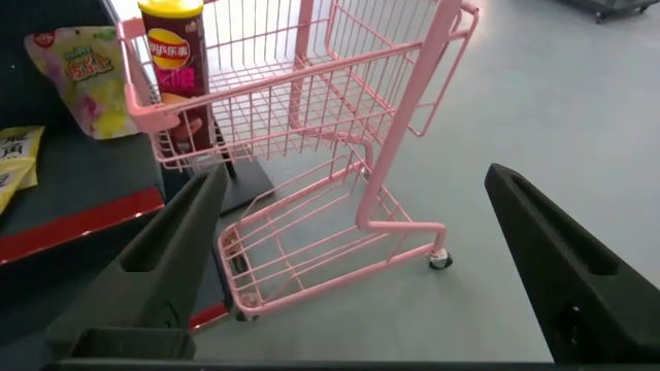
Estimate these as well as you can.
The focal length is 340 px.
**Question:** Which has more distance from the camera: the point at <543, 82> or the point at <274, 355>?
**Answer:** The point at <543, 82>

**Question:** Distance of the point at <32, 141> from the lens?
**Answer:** About 64.8 centimetres

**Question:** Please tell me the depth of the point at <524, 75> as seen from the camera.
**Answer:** About 178.3 centimetres

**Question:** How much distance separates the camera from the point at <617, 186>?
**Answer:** About 130.6 centimetres

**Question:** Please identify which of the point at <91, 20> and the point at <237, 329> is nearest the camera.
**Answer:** The point at <91, 20>

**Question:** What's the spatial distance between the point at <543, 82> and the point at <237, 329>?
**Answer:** About 185.1 centimetres

